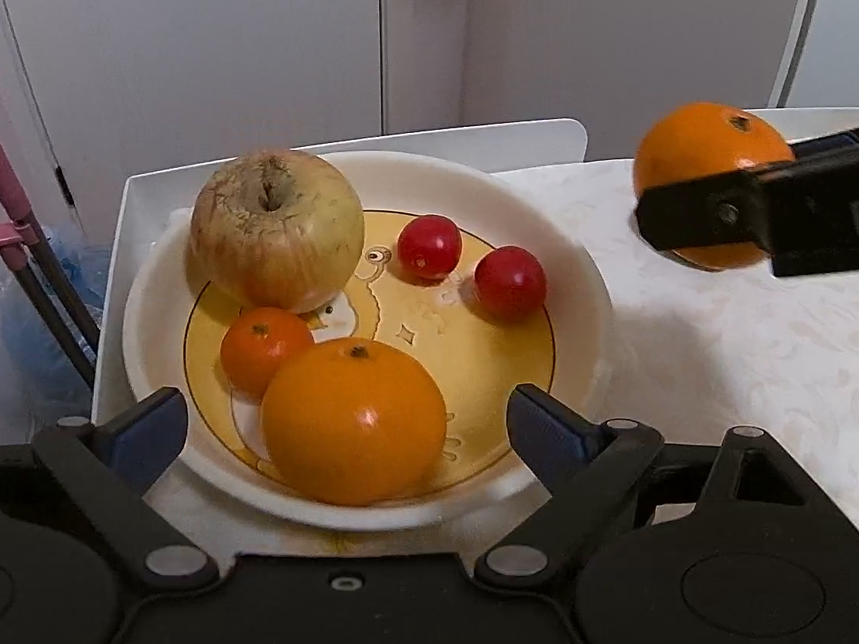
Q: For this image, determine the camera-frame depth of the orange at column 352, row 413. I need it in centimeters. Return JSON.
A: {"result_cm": 16.5}
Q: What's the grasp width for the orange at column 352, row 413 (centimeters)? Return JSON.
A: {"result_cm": 5.8}
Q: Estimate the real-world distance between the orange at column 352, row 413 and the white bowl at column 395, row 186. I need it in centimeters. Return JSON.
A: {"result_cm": 16.3}
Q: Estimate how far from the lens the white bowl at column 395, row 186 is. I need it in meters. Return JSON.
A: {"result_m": 0.303}
